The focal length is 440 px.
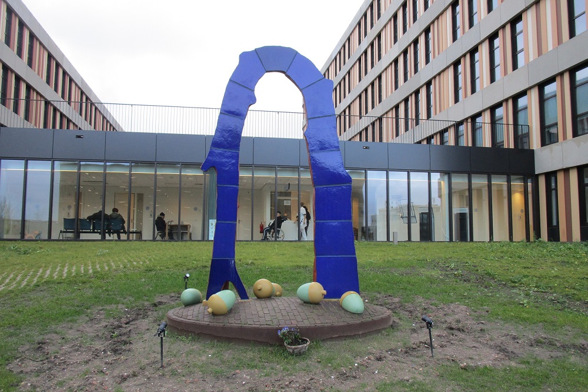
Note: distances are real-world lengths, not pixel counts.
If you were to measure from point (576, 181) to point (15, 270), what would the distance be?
2106cm

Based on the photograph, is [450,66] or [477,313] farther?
[450,66]

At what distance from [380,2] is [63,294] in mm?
35562

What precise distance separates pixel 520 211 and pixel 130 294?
1954 centimetres

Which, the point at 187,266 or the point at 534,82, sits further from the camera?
the point at 534,82

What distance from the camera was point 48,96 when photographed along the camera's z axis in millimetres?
31859

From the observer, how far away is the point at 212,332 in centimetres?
559

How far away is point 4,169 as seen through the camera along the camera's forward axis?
18047 millimetres

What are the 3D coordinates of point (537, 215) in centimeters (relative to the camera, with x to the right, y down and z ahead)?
(1191, 95, 2145)

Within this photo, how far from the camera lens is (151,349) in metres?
5.42

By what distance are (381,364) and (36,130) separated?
18.2m

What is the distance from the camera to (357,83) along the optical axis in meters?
41.2

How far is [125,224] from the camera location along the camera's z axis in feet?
62.7

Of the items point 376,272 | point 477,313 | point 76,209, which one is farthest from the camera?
point 76,209

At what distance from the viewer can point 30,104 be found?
28.8 metres

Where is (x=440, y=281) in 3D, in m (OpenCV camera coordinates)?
(3.14, 1.83, 9.42)

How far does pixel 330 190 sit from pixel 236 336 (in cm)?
274

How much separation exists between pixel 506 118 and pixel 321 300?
66.1 ft

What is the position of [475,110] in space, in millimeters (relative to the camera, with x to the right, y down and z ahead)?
(10158, -4759, 24453)

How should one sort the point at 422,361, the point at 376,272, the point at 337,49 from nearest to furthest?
the point at 422,361 < the point at 376,272 < the point at 337,49

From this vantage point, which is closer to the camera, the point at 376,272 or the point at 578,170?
the point at 376,272

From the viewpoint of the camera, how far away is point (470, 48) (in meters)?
24.7

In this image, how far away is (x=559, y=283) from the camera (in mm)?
8641
